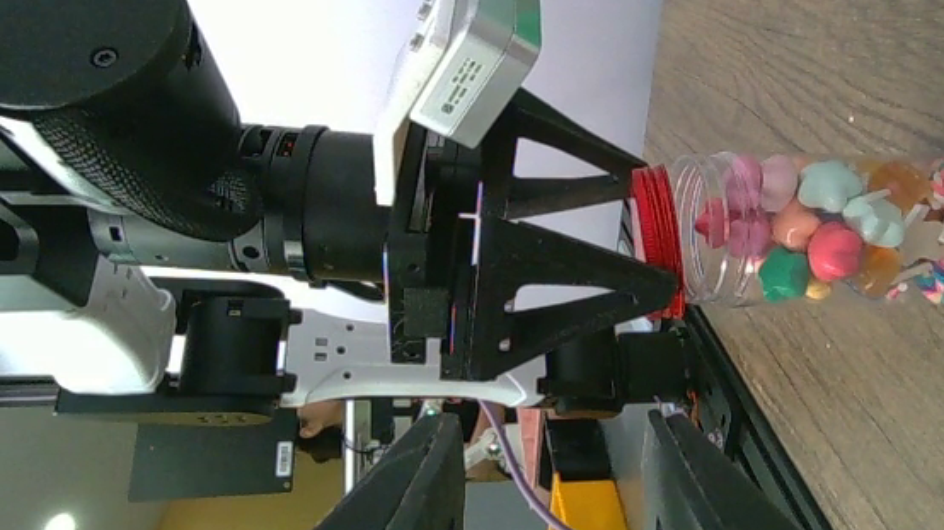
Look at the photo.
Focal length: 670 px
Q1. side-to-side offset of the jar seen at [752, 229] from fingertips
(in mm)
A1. About 77 mm to the right, I think.

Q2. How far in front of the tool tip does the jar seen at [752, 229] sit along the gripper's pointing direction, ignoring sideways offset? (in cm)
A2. Looks like 15.6 cm.

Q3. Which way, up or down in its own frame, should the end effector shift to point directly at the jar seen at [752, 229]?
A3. The gripper should go down.

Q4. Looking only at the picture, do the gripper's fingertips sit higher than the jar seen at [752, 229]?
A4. No.

